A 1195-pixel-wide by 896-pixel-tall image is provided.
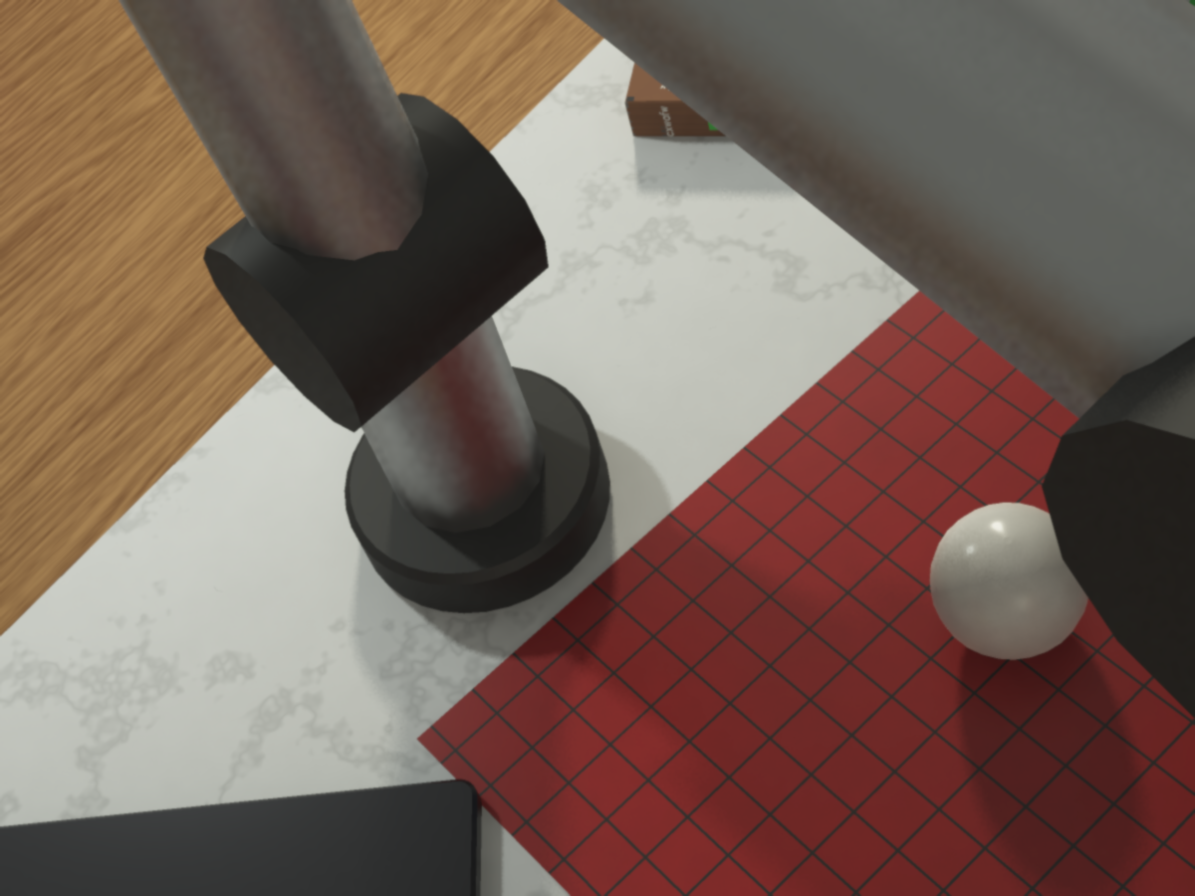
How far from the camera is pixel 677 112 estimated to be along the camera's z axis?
1.044 metres

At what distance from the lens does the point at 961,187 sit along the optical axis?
347mm

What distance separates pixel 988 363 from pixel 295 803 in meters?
0.394

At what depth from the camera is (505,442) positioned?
2.828 ft

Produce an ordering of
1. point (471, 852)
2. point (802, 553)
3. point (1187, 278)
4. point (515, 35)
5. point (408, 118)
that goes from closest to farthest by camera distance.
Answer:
point (1187, 278)
point (408, 118)
point (471, 852)
point (802, 553)
point (515, 35)

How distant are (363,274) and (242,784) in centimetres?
27.6

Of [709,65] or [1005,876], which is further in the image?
[1005,876]

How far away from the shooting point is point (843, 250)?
3.255 ft

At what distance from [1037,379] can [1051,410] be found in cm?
56.0

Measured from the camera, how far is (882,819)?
0.811 meters

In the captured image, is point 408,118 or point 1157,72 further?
point 408,118

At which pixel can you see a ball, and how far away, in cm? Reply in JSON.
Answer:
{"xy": [1005, 582], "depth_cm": 79.2}

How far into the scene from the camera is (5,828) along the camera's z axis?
0.878 m

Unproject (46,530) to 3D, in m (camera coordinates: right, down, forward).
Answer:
(-0.589, 0.088, 2.025)

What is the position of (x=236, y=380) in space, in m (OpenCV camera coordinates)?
(-0.399, -0.074, 2.092)

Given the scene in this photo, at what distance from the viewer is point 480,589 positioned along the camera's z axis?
34.96 inches

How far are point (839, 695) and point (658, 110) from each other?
364 mm

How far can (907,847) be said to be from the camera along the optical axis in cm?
80.2
